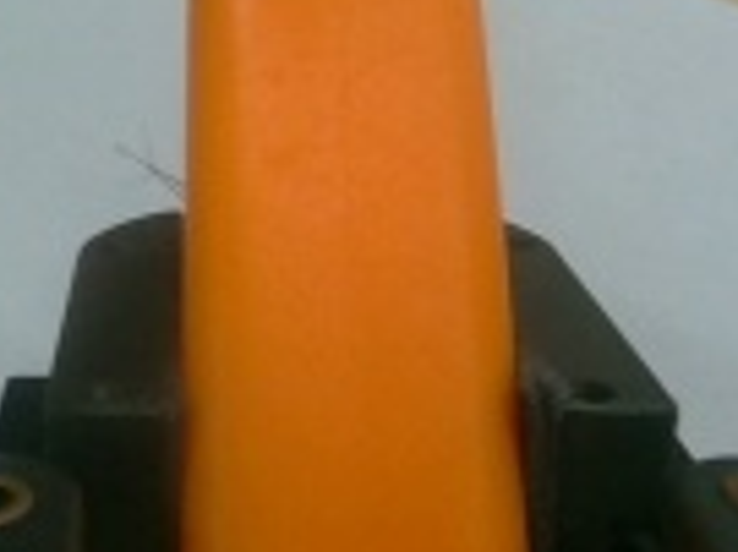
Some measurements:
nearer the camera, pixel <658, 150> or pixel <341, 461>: pixel <341, 461>
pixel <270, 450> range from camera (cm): 7.8
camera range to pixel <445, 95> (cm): 8.9
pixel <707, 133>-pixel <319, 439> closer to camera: pixel <319, 439>
